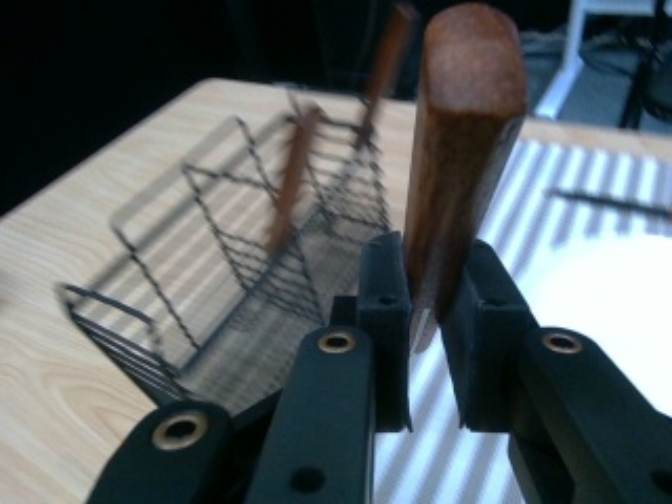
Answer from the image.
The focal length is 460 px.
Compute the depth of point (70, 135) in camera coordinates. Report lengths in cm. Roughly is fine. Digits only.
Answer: 101
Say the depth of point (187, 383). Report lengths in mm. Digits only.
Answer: 349
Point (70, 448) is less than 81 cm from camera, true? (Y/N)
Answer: Y
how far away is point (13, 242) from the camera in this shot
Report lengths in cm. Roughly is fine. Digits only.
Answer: 53
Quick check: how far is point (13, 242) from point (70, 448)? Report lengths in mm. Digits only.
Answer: 295
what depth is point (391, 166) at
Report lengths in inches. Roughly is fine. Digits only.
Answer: 20
